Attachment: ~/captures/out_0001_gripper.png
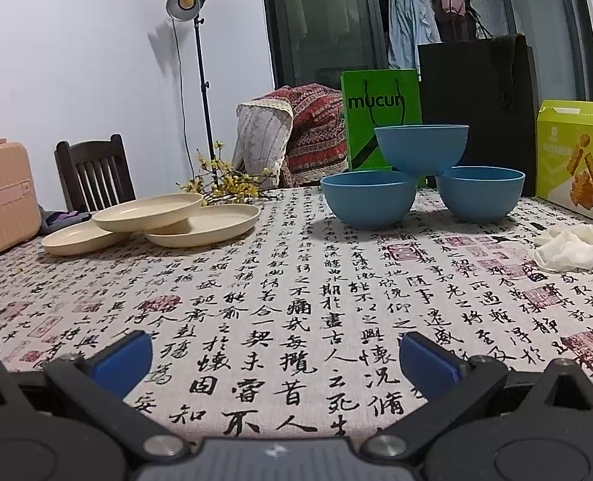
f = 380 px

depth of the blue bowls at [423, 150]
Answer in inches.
20.3 inches
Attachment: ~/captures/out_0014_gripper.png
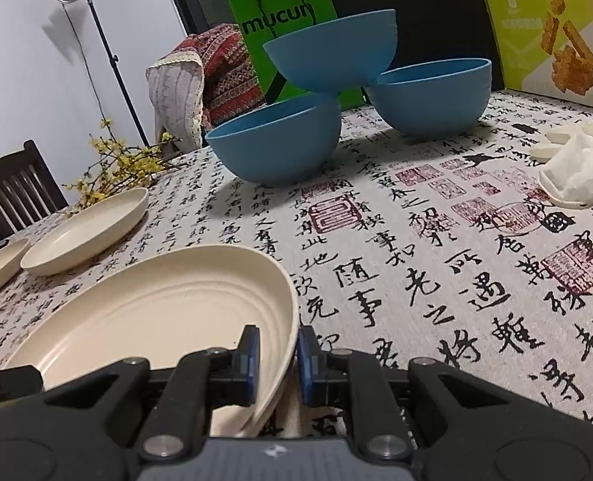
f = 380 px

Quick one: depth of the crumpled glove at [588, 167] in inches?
8.1 inches
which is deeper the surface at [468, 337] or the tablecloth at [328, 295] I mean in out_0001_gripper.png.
the tablecloth at [328, 295]
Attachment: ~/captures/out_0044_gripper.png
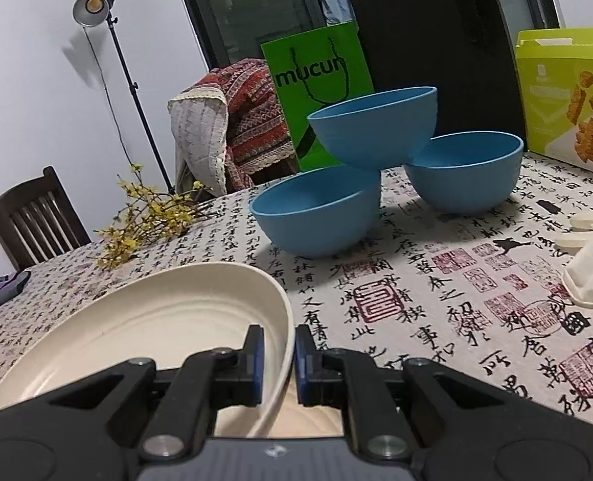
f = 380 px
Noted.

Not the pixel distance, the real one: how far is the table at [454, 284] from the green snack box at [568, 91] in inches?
13.8 inches
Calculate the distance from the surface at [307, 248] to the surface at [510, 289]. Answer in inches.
8.1 inches
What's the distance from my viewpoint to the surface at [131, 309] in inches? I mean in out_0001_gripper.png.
14.7 inches
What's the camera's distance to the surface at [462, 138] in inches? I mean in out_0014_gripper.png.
14.5 inches
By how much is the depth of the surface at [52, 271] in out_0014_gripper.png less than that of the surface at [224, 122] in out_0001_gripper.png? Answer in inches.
69.1 inches
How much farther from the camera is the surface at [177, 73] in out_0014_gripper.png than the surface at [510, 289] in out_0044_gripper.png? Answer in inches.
32.8 inches
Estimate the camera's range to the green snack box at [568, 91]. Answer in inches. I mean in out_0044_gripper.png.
15.5 inches
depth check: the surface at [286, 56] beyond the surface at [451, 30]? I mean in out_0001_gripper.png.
no
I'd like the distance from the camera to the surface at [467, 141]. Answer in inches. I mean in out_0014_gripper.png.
14.1 inches
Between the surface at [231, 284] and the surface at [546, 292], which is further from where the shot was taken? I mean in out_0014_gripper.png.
the surface at [231, 284]
